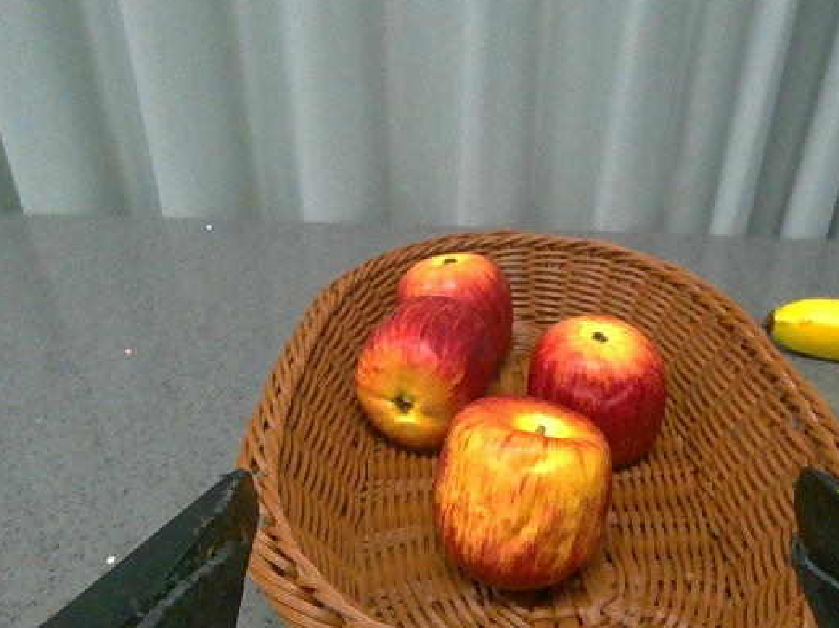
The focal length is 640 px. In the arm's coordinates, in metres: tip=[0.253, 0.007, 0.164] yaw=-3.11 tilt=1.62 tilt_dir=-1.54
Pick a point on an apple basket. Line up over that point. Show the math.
Apple basket: pixel (685, 623)
Where the gripper would land: below the image
Gap right in the image ≈ 0.079 m
Gap up in the image ≈ 0.084 m
Image right, in the arm's axes = (cos(yaw), sin(yaw)) = (cos(-3.11), sin(-3.11)) = (-1.000, -0.032)
Image up, in the arm's axes = (-sin(yaw), cos(yaw)) = (0.032, -1.000)
Move = gap right * image right + gap up * image up = 0.079 * (-1.000, -0.032) + 0.084 * (0.032, -1.000) = (-0.076, -0.087) m
Goal = tip + move = (0.253, 0.007) + (-0.076, -0.087) = (0.177, -0.080) m
Distance to move = sqrt((-0.076)^2 + (-0.087)^2) = 0.116 m
Lined up before the move (within 0.02 m)? 0.116 >= 0.02, so no
